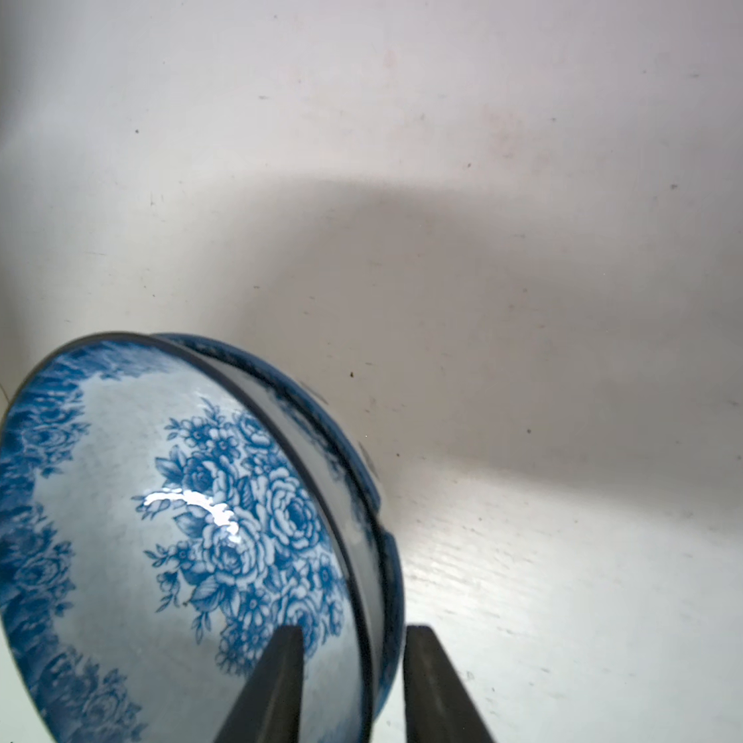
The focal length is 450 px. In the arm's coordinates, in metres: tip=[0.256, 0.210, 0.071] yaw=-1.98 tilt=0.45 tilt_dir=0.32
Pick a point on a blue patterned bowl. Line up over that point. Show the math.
Blue patterned bowl: at (165, 521)
Spot straight below the gripper: (401, 527)
Offset right in the image ~ -0.070 m
Offset up in the image ~ 0.007 m
Image right, in the arm's axes = (cos(yaw), sin(yaw)) = (cos(-1.98), sin(-1.98)) = (-0.398, -0.917)
Image up, in the arm's axes = (-sin(yaw), cos(yaw)) = (0.917, -0.398)
Move = offset right * image right + offset up * image up = -0.070 * (-0.398, -0.917) + 0.007 * (0.917, -0.398) = (0.034, 0.061) m
Goal = tip + move = (0.256, 0.210) + (0.034, 0.061) = (0.290, 0.271) m
Length of the move = sqrt(0.034**2 + 0.061**2) = 0.070 m
Lined up already (within 0.02 m)? 0.070 >= 0.02, so no
